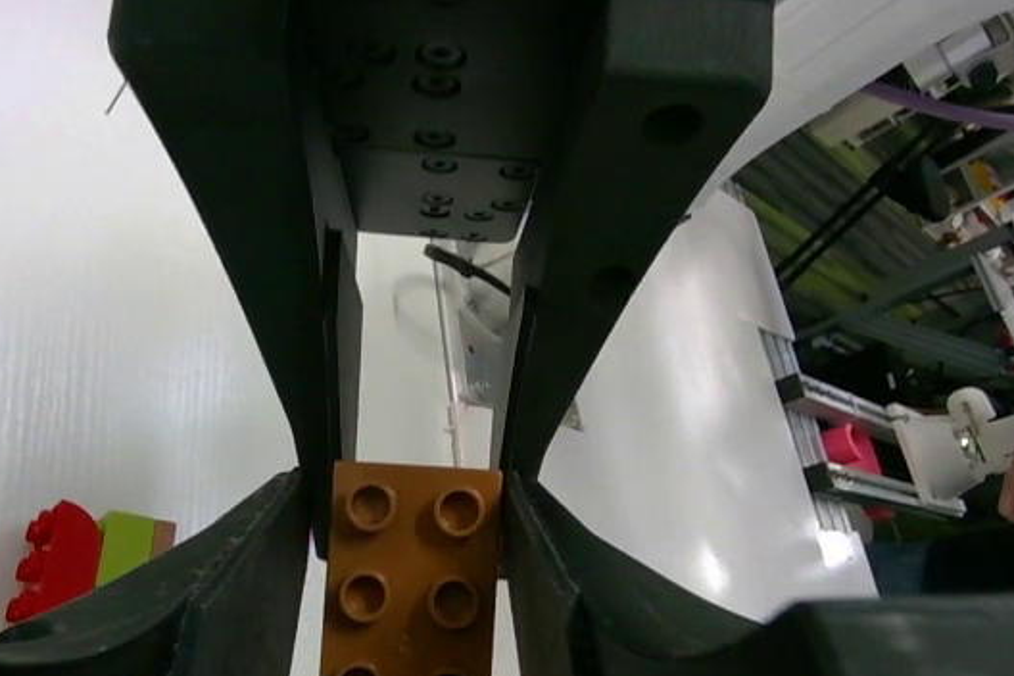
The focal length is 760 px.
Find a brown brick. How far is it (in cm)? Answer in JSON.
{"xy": [406, 638], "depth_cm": 13.7}
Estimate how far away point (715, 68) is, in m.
0.091
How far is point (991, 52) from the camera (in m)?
0.726
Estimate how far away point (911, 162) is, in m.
2.677
